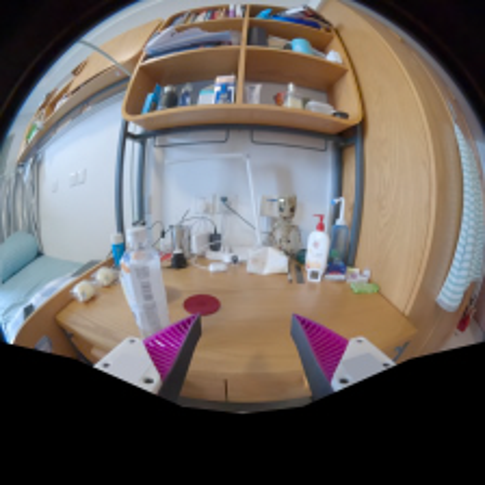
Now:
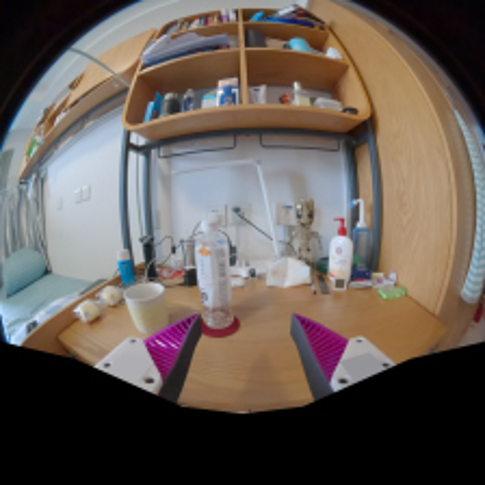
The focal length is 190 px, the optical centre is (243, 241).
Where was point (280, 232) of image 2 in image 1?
[263, 223]
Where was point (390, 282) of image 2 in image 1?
[364, 278]
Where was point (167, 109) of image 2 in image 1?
[165, 102]
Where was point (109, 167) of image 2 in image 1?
[105, 153]
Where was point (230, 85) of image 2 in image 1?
[227, 83]
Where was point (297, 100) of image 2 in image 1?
[289, 102]
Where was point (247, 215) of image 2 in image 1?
[234, 205]
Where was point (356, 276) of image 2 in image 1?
[331, 269]
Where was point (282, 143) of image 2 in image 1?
[272, 140]
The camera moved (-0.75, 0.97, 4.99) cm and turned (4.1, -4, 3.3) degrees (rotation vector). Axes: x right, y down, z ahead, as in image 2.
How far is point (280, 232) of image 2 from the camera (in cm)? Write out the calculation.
Match in image 1: (263, 223)
Lens distortion: small
Without the rotation = (263, 223) rotated by (-4.1, 4, -3.3) degrees = (276, 235)
Disparity in x = 276 − 280 = -4 px, too small to triangulate
Estimated depth ≈ 72.5 cm
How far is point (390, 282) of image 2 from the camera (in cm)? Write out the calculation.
Match in image 1: (364, 278)
Lens distortion: too large to triangulate
Estimated depth ≈ 41.3 cm
